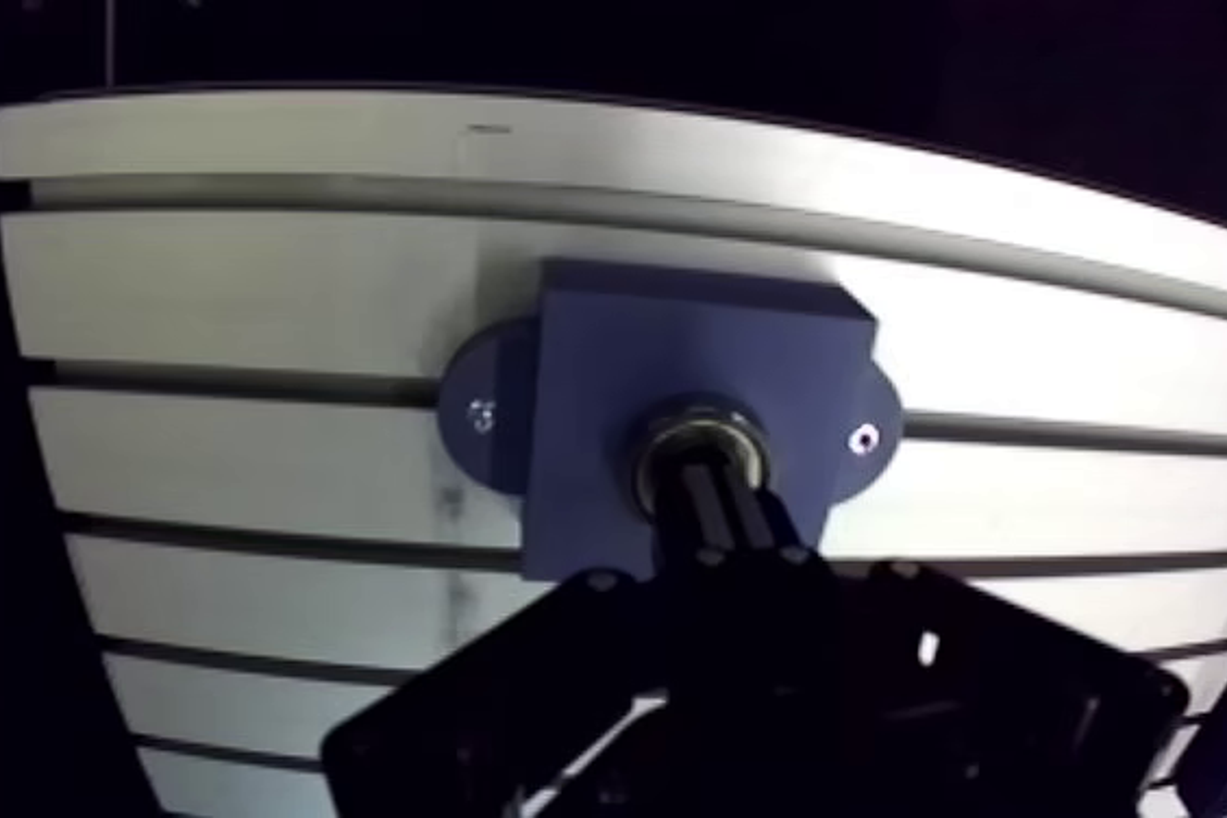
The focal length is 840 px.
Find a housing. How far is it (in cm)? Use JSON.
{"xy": [692, 327], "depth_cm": 17.5}
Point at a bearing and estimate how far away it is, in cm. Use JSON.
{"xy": [699, 410], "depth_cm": 17.8}
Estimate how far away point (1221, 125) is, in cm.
18.0
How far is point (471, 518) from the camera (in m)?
0.224
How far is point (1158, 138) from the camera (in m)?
0.183
